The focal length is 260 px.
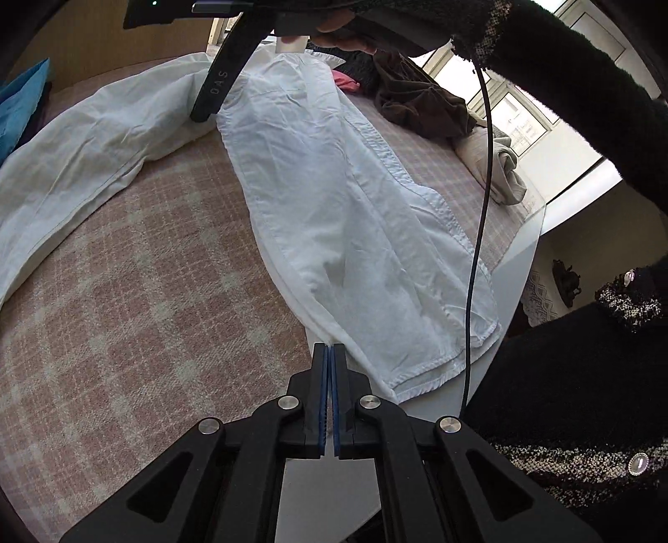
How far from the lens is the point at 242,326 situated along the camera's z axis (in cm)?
14.9

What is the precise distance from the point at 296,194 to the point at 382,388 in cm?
14.8

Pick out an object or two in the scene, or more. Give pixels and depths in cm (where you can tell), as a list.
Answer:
- white shirt (334, 200): 18.7 cm
- black cable (484, 209)
- beige cloth (501, 166): 39.8 cm
- pink checked bedcover (146, 292): 13.0 cm
- brown garment (422, 104): 38.4 cm

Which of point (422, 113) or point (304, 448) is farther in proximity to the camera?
point (422, 113)

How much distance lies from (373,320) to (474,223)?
11.16 inches

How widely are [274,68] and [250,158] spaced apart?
0.194 metres

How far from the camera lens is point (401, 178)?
27.3 centimetres

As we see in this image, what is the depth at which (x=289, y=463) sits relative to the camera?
0.123 meters

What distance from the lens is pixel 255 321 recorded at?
15.4cm

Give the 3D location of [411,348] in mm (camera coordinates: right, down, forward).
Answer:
(62, 51, 186)

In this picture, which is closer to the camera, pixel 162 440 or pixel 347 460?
pixel 162 440

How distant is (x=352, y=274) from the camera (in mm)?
188

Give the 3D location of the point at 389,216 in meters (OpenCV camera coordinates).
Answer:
(0.055, -0.060, 0.228)

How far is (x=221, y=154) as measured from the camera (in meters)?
0.200

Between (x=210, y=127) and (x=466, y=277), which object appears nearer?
(x=210, y=127)

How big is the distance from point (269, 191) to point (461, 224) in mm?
274

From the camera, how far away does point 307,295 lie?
0.139 m

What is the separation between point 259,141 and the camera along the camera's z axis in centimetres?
18.5
